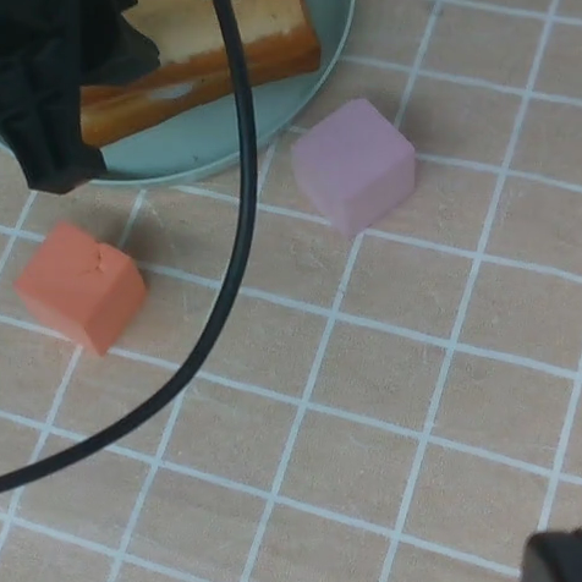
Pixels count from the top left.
width (the pink cube at (355, 158)) ... 45 mm
the pink cube at (355, 158) depth value ... 437 mm
the orange-red cube at (78, 283) real width ... 48 mm
